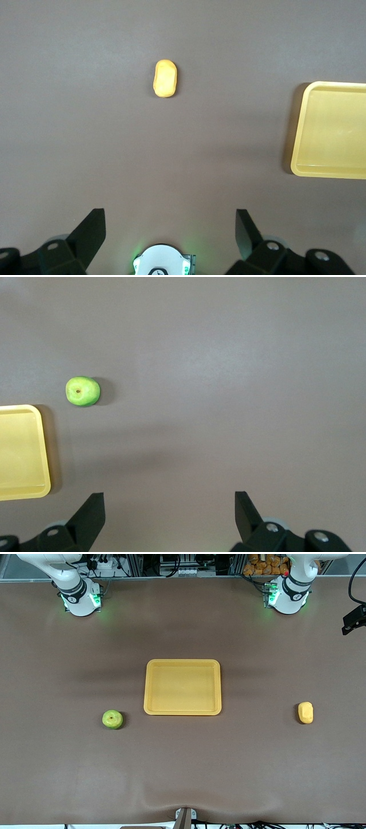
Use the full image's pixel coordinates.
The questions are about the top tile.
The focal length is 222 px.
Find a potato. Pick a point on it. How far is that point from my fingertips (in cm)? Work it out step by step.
Where the fingertips would meet: pixel (170, 223), depth ≈ 16.4 cm
Potato: pixel (165, 79), depth ≈ 55.4 cm
Forward = object depth - fingertip depth = 55.4 - 16.4 = 39.0 cm
Right of the fingertips ≈ -3.8 cm
Down from the fingertips ≈ -21.3 cm
Straight-line distance = √(forward² + right² + down²) = √(39.0² + (-3.8)² + (-21.3)²) = 44.6 cm
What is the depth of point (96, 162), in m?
0.656
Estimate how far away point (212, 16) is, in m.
0.555
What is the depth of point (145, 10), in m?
0.556
